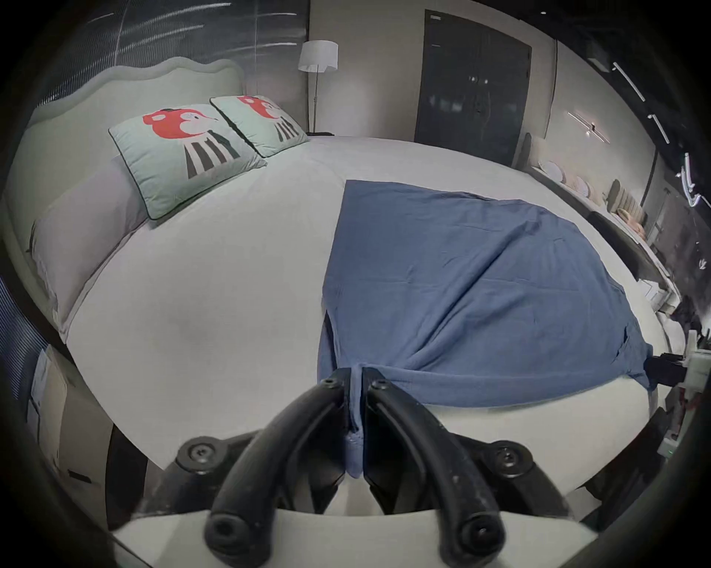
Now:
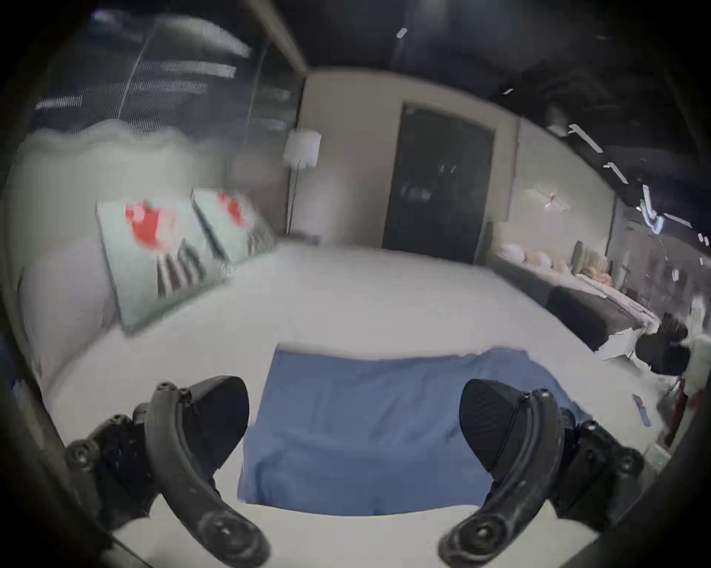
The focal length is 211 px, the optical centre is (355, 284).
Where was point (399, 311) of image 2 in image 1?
[451, 181]
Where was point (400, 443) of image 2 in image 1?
[493, 274]
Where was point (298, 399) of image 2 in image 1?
[365, 231]
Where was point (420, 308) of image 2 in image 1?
[471, 183]
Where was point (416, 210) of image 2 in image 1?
[448, 116]
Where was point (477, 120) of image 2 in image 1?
[510, 35]
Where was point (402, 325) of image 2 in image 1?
[458, 190]
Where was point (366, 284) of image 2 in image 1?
[411, 162]
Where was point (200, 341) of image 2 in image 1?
[239, 205]
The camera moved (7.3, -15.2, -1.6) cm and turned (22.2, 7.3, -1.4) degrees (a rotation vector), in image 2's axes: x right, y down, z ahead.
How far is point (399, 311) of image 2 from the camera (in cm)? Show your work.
Same point in image 1: (451, 181)
Lens distortion: too large to triangulate
Depth by eye ~ 65.0 cm
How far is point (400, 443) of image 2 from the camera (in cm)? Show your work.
Same point in image 1: (493, 274)
Lens distortion: too large to triangulate
Depth by eye ~ 24.8 cm
